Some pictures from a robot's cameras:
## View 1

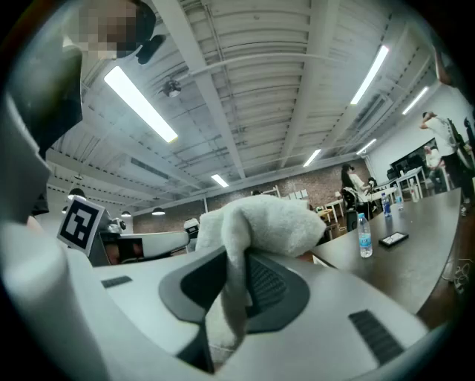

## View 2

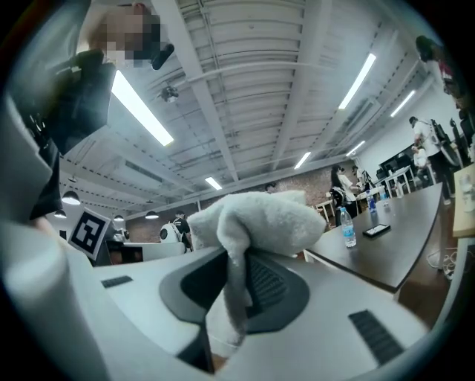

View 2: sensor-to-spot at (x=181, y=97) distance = 1.34 metres
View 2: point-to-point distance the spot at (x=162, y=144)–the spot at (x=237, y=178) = 3.06 metres
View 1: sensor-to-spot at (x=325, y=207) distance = 3.86 metres
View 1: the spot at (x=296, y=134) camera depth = 2.40 metres
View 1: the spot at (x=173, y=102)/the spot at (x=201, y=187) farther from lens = the spot at (x=201, y=187)
